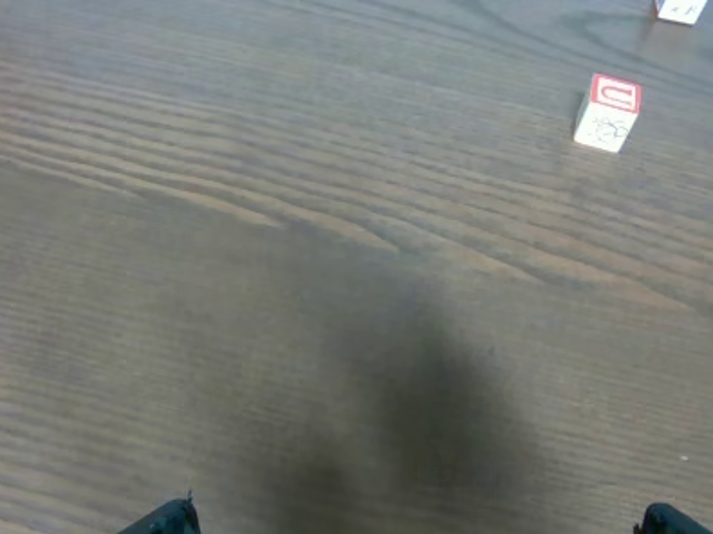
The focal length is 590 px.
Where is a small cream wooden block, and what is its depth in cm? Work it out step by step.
Pixel: (609, 110)
Edge pixels: (599, 148), (618, 81)
Apparent size = sqrt((618 - 599)^2 + (148 - 81)^2) = 70 px
Physical size: about 4.0 cm
Depth = focal length * physical size / apparent size = 590 * 4.0 / 70 = 33.7 cm
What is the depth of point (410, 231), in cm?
31.1
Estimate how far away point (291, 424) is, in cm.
24.8
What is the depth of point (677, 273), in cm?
32.0
